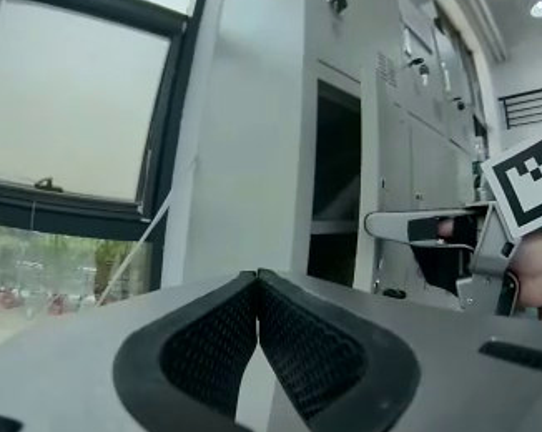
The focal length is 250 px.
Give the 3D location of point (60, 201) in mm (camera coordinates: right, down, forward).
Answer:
(-690, -9, 679)

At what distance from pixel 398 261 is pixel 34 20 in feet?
4.580

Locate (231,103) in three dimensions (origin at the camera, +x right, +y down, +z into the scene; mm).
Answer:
(-80, -231, 479)

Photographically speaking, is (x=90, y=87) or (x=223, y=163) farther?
(x=90, y=87)

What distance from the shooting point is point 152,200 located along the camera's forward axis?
82.5 cm

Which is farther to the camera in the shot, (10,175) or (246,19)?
(10,175)

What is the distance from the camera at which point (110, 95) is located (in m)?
0.773

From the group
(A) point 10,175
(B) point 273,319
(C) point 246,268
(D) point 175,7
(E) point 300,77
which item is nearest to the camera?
(B) point 273,319

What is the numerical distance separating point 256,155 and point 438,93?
60.7cm

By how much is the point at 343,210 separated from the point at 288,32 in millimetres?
291

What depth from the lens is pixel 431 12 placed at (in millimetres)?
1859

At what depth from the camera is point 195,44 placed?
804 mm

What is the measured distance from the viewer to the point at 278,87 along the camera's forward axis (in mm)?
347

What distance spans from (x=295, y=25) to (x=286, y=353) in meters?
0.405

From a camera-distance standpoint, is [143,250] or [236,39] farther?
[143,250]

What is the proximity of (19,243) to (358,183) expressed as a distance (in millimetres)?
1086

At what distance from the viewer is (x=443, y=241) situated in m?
0.210

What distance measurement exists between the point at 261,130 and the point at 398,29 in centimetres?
46.0

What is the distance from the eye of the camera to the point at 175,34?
0.801 metres

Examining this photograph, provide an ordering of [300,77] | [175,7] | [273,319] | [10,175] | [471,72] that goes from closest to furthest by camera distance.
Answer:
1. [273,319]
2. [300,77]
3. [10,175]
4. [175,7]
5. [471,72]

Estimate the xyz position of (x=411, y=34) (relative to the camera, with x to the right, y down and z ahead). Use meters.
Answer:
(0.395, -0.457, 0.514)

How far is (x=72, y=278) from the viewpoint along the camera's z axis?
0.806 metres

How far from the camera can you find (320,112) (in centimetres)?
32.5
